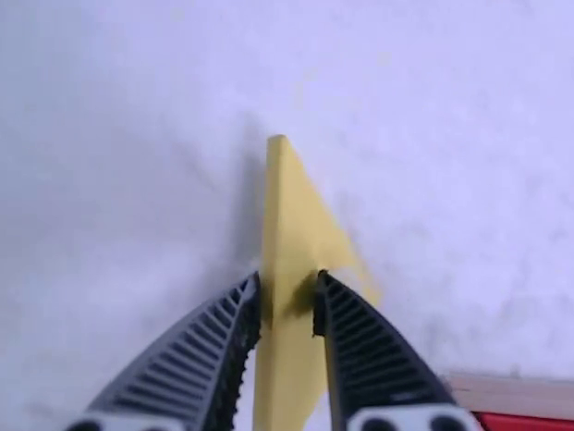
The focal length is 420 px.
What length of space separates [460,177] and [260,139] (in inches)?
2.59

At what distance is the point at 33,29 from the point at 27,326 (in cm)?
10.3

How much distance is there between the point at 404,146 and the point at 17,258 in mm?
136

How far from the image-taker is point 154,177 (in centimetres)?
13.6

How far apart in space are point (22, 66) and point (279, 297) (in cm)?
10.2

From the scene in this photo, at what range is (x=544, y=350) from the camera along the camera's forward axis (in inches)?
6.12

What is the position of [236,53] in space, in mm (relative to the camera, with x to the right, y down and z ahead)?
(-15, -48, 123)

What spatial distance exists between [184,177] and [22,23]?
0.063 m

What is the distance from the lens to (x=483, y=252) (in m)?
0.143

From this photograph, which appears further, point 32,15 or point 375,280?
point 375,280

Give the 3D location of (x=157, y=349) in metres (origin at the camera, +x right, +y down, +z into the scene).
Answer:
(-0.029, 0.030, 0.094)

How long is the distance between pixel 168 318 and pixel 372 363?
0.087m

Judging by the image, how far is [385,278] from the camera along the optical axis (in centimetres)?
14.7

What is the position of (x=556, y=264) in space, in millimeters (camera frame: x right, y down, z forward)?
(93, 17, 144)

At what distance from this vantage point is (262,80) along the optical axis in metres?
0.126

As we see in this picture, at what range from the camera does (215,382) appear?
8.7 cm

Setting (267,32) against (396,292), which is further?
(396,292)

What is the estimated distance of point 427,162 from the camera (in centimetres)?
13.3

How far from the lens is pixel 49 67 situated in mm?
124

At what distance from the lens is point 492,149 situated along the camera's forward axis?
0.132 metres
